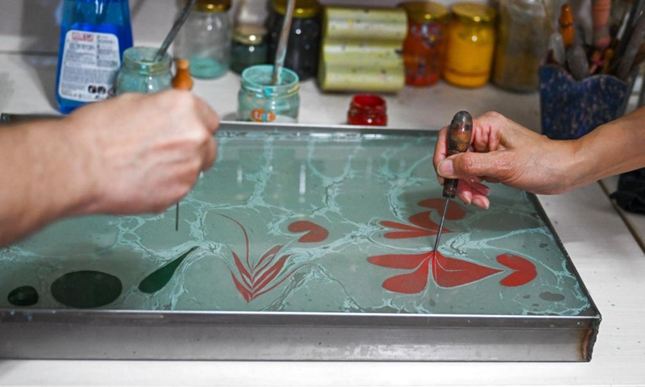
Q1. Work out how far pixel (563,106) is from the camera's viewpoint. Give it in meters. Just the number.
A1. 1.39

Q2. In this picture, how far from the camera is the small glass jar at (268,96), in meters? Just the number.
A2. 1.36

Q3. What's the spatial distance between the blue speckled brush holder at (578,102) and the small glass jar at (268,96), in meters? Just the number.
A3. 0.34

